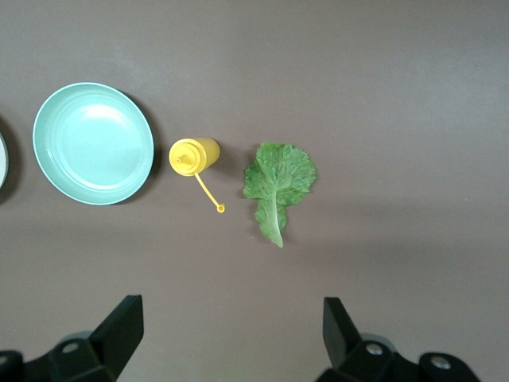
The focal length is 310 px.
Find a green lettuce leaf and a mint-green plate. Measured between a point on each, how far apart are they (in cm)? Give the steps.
Green lettuce leaf: at (278, 179), depth: about 51.2 cm
Mint-green plate: at (93, 143), depth: about 51.9 cm
Difference across the image: about 32.0 cm
Depth difference = 51.9 - 51.2 = 0.7 cm
Straight-line distance = sqrt(difference across the image^2 + depth difference^2) = sqrt(32.0^2 + 0.7^2) = 32.0 cm
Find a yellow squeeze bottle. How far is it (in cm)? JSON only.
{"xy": [193, 155], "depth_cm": 37.6}
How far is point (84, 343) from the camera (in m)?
0.110
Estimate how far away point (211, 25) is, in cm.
48.3
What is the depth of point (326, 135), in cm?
51.6
